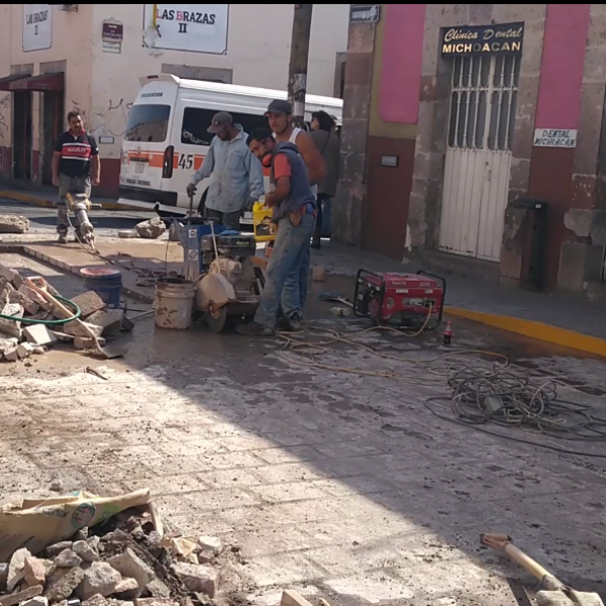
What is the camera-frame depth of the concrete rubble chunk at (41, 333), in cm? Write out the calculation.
Edge pixels: (23, 335), (54, 335)
Real size across the line of sight: about 25.1 cm
Size in the image = 54 - 23 = 31 px
Focal length: about 990 px
Depth = focal length * real size / size in the image = 990 * 25.1 / 31 = 801.6 cm
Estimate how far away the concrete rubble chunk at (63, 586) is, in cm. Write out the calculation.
Edge pixels: (79, 566), (49, 601)
Real size across the line of sight: about 17.0 cm
Size in the image = sqrt((79 - 49)^2 + (601 - 566)^2) = 46 px
Depth = focal length * real size / size in the image = 990 * 17.0 / 46 = 365.9 cm
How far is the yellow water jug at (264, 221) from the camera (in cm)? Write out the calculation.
Edge pixels: (262, 201), (265, 242)
Real size across the line of sight: about 38.6 cm
Size in the image = sqrt((265 - 262)^2 + (242 - 201)^2) = 41 px
Depth = focal length * real size / size in the image = 990 * 38.6 / 41 = 932.0 cm
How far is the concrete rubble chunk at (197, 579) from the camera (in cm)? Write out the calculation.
Edge pixels: (170, 567), (218, 577)
Real size across the line of sight: about 19.0 cm
Size in the image = sqrt((218 - 170)^2 + (577 - 567)^2) = 49 px
Depth = focal length * real size / size in the image = 990 * 19.0 / 49 = 383.9 cm
